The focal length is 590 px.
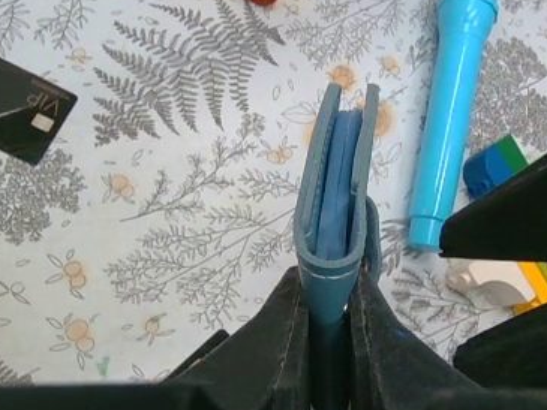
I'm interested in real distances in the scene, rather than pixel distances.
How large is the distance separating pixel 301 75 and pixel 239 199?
10.9cm

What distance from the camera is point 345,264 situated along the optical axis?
105mm

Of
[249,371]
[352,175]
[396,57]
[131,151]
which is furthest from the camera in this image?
[396,57]

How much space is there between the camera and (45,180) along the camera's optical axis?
37.7 centimetres

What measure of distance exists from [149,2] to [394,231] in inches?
9.42

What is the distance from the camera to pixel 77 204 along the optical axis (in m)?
0.378

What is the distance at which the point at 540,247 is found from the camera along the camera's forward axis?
0.600 feet

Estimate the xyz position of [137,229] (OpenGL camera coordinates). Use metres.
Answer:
(-0.085, -0.016, -0.384)

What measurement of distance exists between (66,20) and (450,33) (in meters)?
0.279

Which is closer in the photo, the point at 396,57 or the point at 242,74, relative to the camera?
the point at 242,74

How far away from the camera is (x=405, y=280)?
0.423 meters

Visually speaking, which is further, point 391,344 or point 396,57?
point 396,57

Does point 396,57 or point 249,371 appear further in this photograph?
point 396,57

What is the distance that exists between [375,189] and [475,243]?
0.250 m

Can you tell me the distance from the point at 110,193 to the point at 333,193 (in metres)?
0.286

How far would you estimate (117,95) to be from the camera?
0.401 m

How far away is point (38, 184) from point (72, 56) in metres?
0.090

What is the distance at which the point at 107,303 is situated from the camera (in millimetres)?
369

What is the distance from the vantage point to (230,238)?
0.398 metres

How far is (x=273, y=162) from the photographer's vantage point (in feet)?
1.373

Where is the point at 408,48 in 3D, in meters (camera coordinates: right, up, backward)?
(0.111, 0.128, -0.472)

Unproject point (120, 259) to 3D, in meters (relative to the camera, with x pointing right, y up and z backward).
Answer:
(-0.094, -0.034, -0.377)

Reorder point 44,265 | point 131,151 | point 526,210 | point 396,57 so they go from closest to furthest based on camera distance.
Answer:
point 526,210 < point 44,265 < point 131,151 < point 396,57
